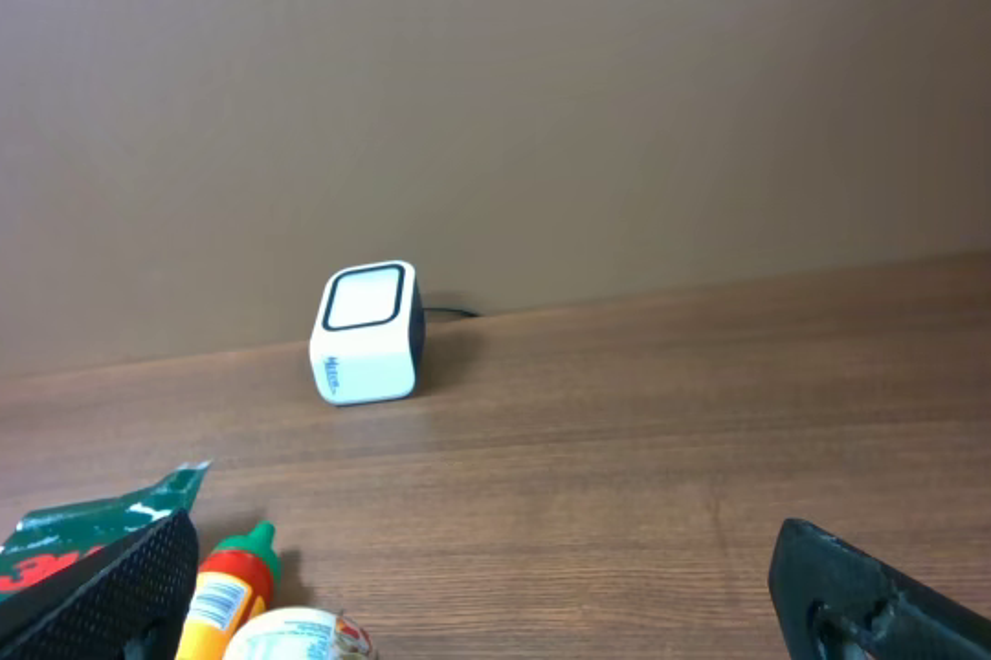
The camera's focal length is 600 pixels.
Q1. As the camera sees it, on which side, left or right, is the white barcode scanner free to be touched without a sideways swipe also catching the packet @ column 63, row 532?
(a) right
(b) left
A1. a

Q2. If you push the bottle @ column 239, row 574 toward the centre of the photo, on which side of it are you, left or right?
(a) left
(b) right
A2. a

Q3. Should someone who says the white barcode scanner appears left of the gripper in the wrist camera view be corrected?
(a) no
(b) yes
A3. a

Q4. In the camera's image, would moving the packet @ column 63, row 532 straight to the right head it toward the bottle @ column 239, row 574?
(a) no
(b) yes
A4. b

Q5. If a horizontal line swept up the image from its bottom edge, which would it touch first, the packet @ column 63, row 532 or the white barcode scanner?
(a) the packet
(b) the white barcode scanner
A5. a

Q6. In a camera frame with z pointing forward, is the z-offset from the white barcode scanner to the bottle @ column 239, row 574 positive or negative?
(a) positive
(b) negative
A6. b

